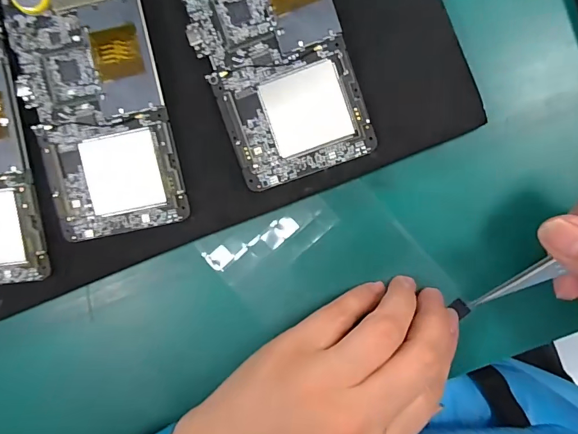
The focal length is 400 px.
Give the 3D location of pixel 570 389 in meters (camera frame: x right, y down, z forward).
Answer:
(0.240, 0.145, 0.338)

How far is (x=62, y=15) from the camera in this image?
0.671 ft

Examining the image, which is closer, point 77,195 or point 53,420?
point 77,195

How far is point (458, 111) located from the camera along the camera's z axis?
205 millimetres

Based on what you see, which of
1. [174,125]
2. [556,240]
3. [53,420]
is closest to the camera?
[556,240]

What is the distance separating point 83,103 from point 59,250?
0.083 meters

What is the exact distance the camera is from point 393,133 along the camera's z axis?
8.18 inches

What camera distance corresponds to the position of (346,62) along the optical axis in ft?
0.659

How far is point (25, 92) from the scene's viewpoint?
0.215 metres

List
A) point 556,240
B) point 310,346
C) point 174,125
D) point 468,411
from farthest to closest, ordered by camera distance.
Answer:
point 468,411
point 174,125
point 310,346
point 556,240

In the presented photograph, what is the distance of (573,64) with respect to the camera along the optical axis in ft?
0.676

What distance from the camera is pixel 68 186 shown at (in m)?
0.221

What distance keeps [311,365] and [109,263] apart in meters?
0.132

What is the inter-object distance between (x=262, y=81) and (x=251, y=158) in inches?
1.58

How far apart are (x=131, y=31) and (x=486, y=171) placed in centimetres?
20.7

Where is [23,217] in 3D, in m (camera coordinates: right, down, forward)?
(-0.144, 0.000, 0.223)

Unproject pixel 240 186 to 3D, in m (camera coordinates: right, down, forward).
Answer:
(-0.026, -0.017, 0.216)

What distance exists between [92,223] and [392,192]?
169 millimetres

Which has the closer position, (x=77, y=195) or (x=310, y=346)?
(x=310, y=346)

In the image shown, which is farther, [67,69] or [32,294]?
[32,294]

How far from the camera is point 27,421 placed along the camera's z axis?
0.929 meters

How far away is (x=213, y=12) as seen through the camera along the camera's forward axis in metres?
0.200

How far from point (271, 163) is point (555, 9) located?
0.572ft
